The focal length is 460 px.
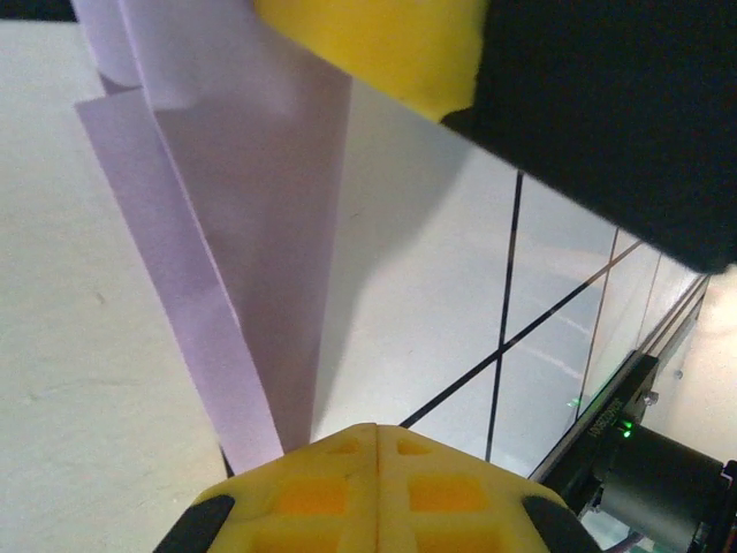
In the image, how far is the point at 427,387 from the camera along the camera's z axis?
5.24 inches

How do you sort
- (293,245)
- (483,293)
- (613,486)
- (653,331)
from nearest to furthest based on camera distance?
1. (293,245)
2. (483,293)
3. (613,486)
4. (653,331)

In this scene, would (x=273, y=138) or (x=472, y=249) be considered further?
(x=472, y=249)

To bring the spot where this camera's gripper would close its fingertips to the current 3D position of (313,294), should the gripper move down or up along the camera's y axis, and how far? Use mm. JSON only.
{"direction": "up", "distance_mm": 31}

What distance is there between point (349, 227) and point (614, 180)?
0.179 feet

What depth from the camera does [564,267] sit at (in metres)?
0.18

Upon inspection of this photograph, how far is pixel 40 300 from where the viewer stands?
58 millimetres

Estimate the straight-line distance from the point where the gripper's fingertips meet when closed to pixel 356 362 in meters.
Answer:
0.02

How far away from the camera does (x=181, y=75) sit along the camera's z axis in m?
0.06

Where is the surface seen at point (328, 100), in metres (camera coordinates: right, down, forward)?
(-0.007, -0.031, 0.079)

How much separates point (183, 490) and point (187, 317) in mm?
34

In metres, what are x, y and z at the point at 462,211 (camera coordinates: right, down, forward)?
(0.025, -0.018, 0.119)

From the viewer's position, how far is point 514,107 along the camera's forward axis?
45 mm

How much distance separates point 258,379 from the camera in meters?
0.09

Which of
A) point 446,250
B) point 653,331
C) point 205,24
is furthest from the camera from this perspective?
point 653,331

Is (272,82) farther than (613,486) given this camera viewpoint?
No

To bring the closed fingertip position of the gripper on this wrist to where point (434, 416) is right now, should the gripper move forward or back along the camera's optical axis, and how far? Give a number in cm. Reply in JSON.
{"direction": "forward", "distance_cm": 4.8}

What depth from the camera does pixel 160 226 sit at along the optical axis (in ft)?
0.21

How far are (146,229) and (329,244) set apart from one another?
1.39 inches

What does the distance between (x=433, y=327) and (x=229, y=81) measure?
83 mm

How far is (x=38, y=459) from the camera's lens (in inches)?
2.49

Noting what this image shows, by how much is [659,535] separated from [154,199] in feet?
1.06

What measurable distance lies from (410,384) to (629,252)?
18.0cm

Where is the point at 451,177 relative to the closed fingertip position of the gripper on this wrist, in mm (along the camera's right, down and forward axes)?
(20, -59, 18)

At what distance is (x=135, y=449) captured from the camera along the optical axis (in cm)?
7.3

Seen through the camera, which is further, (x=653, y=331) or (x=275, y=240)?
(x=653, y=331)

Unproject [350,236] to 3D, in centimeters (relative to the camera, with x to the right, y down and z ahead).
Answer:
(-0.3, -0.9, 9.3)
